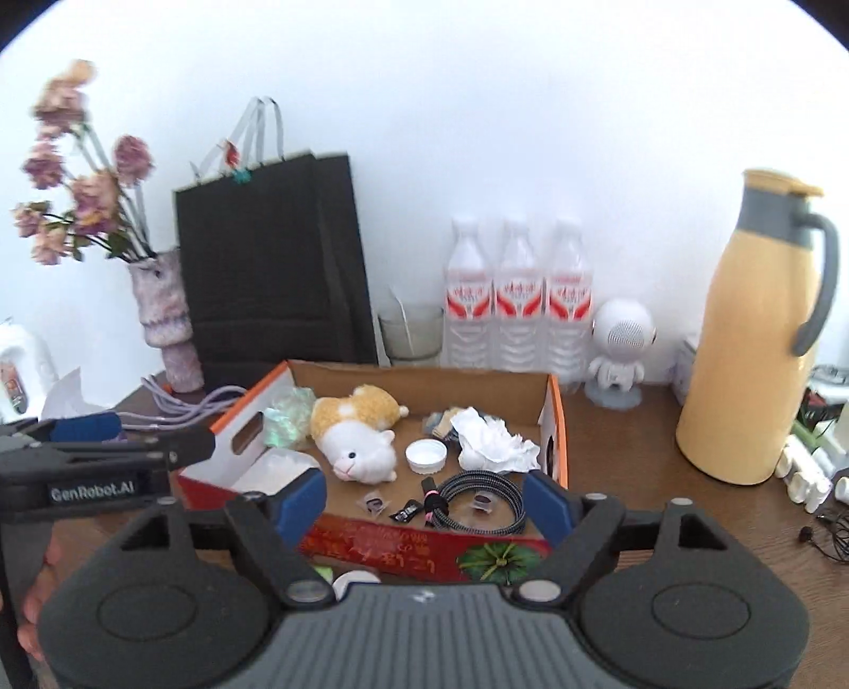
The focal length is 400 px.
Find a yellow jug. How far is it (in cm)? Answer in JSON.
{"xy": [753, 339], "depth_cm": 26.2}
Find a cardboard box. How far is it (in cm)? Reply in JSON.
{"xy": [555, 419], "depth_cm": 34.3}
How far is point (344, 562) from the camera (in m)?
0.29
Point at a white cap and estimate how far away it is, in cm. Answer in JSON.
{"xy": [425, 456], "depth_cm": 38.7}
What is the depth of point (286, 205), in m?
0.40
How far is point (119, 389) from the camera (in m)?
0.80
